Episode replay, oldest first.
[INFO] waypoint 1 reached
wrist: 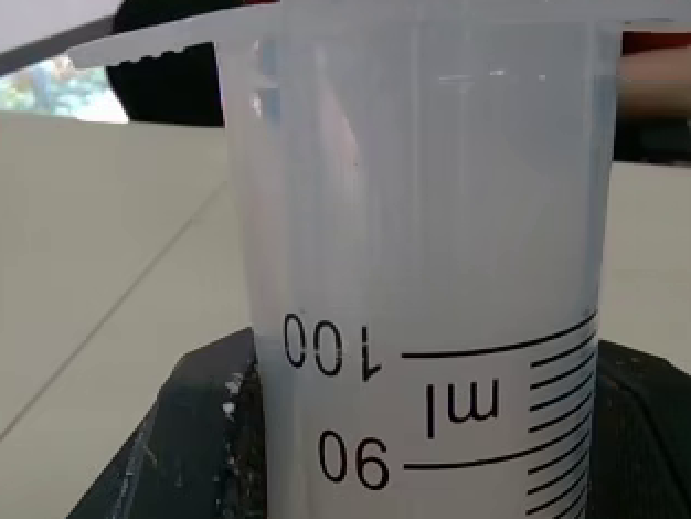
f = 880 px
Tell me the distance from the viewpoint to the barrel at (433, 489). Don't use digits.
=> eight centimetres
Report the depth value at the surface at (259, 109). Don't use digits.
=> eight centimetres
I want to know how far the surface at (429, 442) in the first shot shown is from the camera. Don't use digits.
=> seven centimetres
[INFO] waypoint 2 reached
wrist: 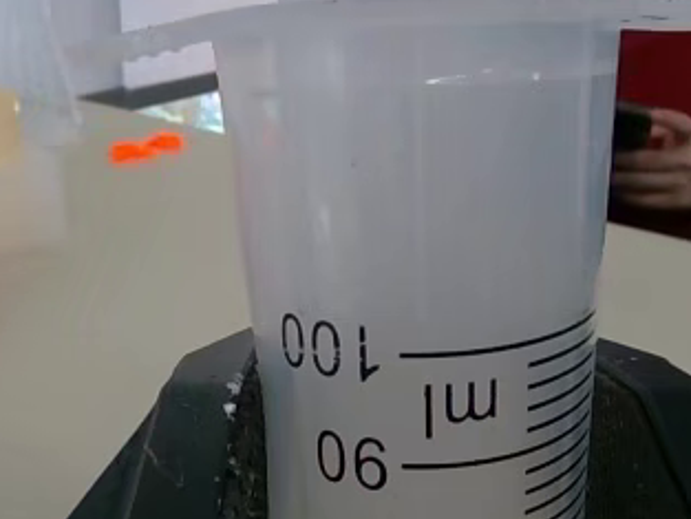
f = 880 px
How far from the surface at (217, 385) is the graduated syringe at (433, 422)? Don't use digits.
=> two centimetres
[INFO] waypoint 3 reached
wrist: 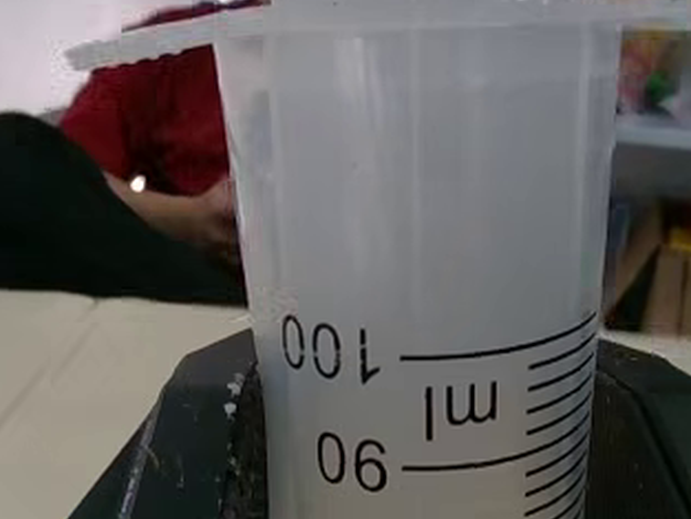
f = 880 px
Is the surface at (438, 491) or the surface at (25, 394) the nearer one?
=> the surface at (438, 491)
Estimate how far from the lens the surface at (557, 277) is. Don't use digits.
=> seven centimetres
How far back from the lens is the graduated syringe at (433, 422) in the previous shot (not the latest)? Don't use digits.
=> seven centimetres
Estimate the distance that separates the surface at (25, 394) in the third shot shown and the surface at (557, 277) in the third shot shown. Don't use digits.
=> forty-two centimetres
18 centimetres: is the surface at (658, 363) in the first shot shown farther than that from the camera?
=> no
